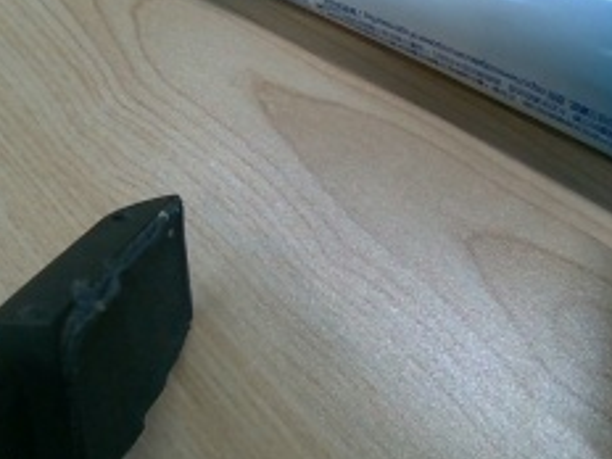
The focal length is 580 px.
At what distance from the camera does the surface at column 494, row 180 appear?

4.4in.

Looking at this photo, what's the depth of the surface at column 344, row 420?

3.8in.

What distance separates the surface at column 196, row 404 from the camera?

3.9in.

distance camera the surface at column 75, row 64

5.4in.

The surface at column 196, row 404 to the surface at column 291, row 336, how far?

0.8in.

